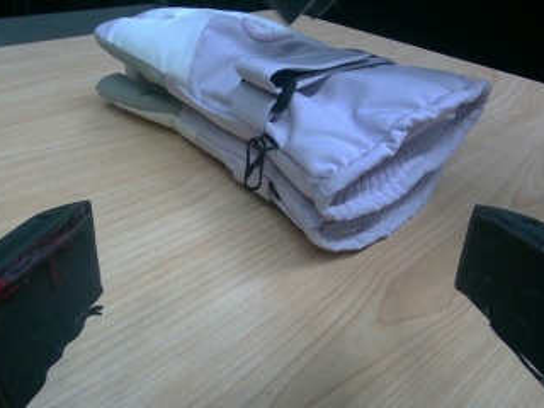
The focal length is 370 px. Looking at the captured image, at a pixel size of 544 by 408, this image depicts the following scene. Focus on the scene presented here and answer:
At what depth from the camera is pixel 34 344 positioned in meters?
0.060

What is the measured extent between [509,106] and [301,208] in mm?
279

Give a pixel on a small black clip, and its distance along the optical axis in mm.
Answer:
(254, 162), 180 mm

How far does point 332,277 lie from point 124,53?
0.189 meters

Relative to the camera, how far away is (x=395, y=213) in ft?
0.644

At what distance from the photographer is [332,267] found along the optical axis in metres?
0.174

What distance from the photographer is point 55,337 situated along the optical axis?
0.066 m

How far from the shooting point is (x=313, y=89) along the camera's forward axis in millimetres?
169

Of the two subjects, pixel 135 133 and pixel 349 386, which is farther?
pixel 135 133

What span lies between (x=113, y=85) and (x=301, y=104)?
17.6cm

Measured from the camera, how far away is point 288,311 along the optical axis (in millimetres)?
152

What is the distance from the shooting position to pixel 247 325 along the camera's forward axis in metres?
0.145

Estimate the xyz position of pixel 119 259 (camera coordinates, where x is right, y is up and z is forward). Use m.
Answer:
(-0.070, -0.026, 0.165)

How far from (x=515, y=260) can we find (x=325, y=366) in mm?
80

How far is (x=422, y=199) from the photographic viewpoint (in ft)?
0.693

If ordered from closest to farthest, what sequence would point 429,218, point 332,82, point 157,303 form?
1. point 157,303
2. point 332,82
3. point 429,218

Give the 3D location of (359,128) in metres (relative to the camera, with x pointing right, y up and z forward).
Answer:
(0.036, 0.031, 0.155)

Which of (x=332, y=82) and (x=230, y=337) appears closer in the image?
(x=230, y=337)

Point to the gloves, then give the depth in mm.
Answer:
(325, 111), 159 mm
